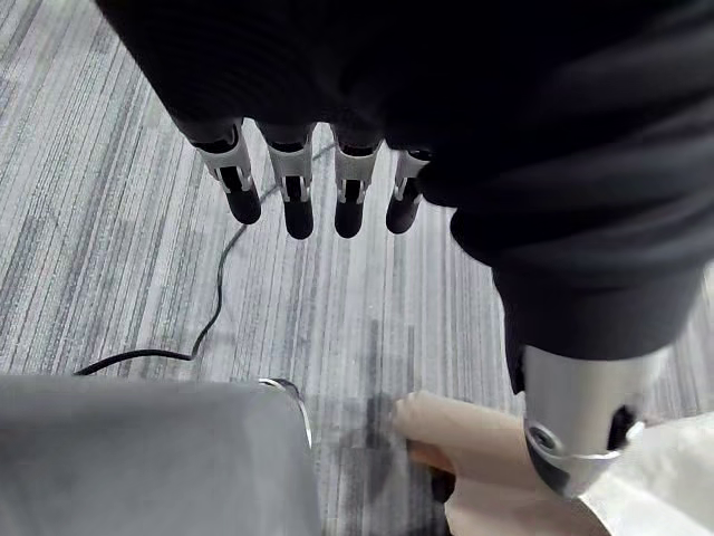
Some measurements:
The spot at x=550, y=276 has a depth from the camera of 6.2 centimeters.
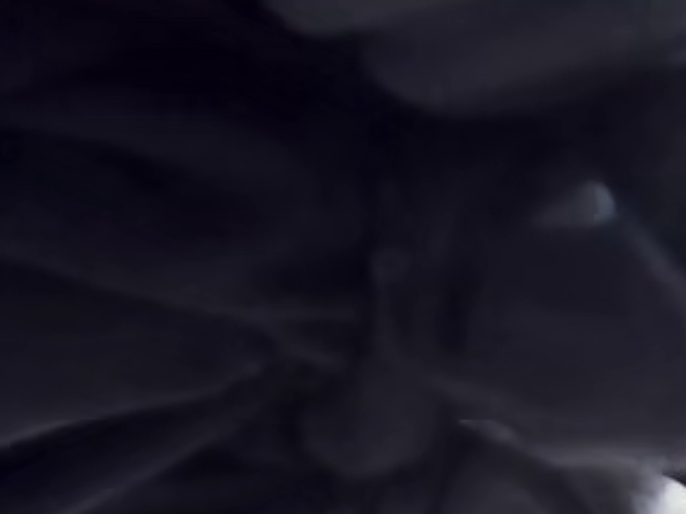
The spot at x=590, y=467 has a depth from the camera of 8.6 centimeters.
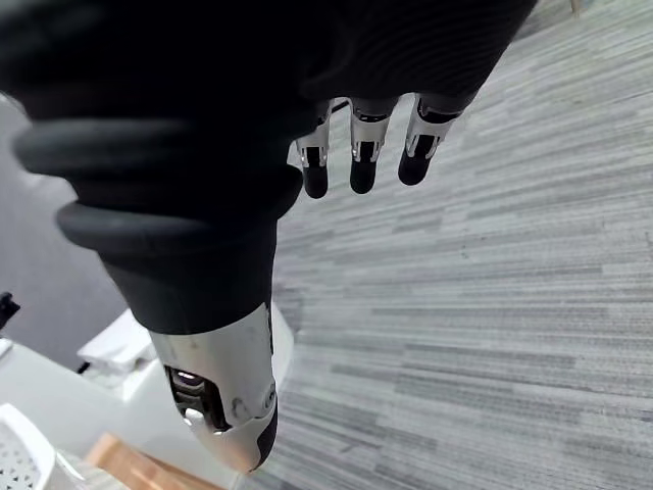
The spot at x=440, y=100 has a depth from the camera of 9.3 centimeters.
